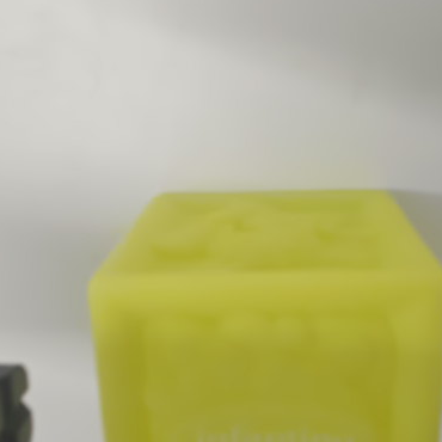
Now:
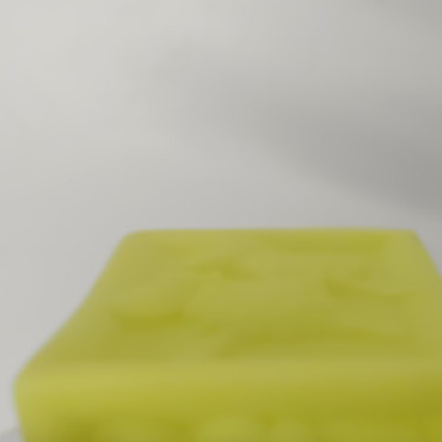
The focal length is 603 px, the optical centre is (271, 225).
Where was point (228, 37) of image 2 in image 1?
[161, 21]
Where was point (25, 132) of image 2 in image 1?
out of view
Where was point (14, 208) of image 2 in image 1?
out of view
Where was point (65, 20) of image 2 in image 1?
out of view
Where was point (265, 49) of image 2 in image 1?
[255, 51]
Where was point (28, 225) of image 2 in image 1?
out of view
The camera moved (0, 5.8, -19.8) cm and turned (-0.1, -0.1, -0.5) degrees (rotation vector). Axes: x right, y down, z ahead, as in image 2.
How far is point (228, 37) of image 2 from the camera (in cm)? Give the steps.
In image 1: (161, 21)
Lens distortion: small
Without the rotation = (161, 21) rotated by (0.1, 0.1, 0.5) degrees = (164, 19)
Shift in x = 164 - 228 = -64 px
Pixels from centre = 164 - 271 = -107 px
Depth = (focal length × move right - pixels from centre × move ahead) / shift = (603 × 0 - (-107) × (-19.8)) / (-64) = (0 - 2118.6) / (-64) = -2118.6 / (-64) = 33.1 cm
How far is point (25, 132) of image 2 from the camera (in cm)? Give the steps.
In image 1: out of view, so can't triangulate
Estimated depth ≈ 34.3 cm
